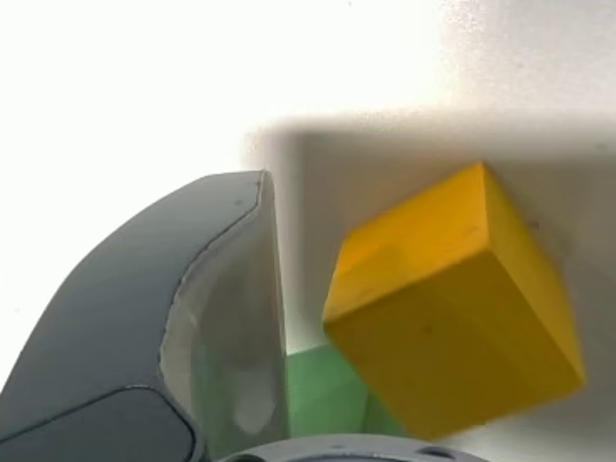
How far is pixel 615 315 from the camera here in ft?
0.561

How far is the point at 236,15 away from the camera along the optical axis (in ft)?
0.495

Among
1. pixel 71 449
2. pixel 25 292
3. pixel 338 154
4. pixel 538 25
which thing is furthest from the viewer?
pixel 25 292

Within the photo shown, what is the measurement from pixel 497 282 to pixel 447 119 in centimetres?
4.4

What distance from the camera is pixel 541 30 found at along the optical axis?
0.462 ft

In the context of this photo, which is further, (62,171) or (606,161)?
(62,171)

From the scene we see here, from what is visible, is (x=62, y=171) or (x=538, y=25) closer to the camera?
(x=538, y=25)

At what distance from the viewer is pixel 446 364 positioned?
13.9cm

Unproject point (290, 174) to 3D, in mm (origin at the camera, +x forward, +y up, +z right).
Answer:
(169, 14, -5)

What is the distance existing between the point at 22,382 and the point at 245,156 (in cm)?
10.2

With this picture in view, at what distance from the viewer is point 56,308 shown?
0.086 meters

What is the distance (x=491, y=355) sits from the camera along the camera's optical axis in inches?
5.36

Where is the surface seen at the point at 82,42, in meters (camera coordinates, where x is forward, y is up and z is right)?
(0.161, 0.047, -0.057)

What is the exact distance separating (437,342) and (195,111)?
0.082 metres

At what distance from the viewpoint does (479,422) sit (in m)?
0.145

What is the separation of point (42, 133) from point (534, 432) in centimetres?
16.6

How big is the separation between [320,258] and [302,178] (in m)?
0.024

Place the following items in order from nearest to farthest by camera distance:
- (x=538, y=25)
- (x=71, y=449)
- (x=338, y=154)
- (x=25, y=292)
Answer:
1. (x=71, y=449)
2. (x=538, y=25)
3. (x=338, y=154)
4. (x=25, y=292)

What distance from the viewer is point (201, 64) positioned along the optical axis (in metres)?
0.158

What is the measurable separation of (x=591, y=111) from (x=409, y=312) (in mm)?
61

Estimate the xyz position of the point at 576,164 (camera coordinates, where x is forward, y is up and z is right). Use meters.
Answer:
(0.154, 0.015, 0.061)

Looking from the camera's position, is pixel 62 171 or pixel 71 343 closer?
pixel 71 343

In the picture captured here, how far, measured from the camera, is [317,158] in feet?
0.541
